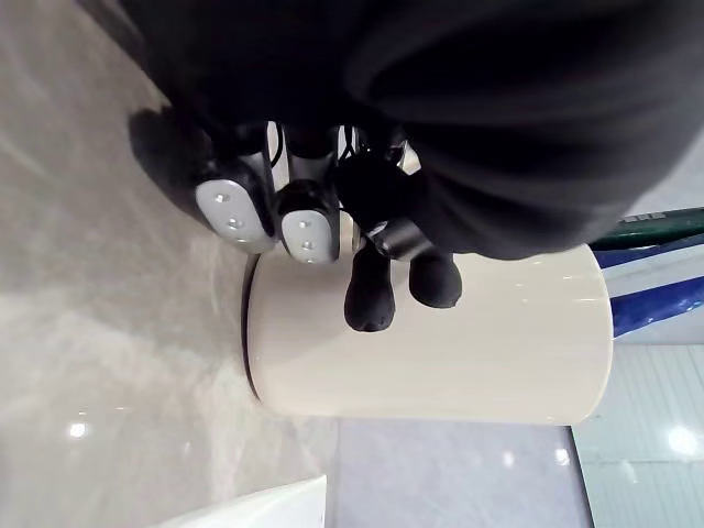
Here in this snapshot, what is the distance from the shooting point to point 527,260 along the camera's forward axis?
129 millimetres

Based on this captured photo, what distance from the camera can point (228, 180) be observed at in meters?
0.084

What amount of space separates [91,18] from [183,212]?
0.048 meters

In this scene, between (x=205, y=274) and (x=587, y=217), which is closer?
(x=587, y=217)

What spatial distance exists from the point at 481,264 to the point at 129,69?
12.3 centimetres

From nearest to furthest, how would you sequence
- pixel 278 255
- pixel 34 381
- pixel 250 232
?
pixel 34 381 → pixel 250 232 → pixel 278 255

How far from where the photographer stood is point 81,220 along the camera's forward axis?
68 millimetres

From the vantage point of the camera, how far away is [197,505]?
0.107 metres

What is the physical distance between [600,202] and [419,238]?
43 mm

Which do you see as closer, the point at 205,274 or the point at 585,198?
the point at 585,198

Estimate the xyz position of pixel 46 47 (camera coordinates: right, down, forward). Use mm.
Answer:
(-58, -42, 60)

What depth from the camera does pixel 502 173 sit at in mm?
62

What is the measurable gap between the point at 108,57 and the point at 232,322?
0.296ft

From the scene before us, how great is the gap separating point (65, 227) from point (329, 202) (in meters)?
0.060

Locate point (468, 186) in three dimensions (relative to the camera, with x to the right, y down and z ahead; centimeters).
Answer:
(2.2, -1.8, 6.9)

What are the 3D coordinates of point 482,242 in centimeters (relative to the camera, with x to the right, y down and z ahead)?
(3.1, -0.8, 8.4)

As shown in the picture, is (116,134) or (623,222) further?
(623,222)

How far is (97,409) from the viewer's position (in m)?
0.071

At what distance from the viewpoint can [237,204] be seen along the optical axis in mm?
93

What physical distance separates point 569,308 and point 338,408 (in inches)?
4.07

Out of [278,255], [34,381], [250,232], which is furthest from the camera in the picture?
[278,255]

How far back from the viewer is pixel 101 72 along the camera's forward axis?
0.073 meters

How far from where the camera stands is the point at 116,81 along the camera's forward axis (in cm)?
7.7
